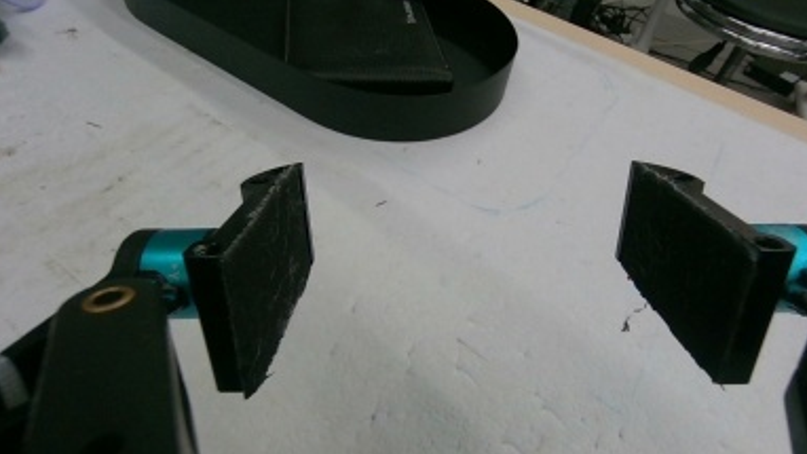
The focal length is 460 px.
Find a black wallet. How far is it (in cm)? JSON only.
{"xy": [362, 41], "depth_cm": 28.5}
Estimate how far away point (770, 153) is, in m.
0.287
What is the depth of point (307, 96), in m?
0.242
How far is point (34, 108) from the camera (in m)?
0.233
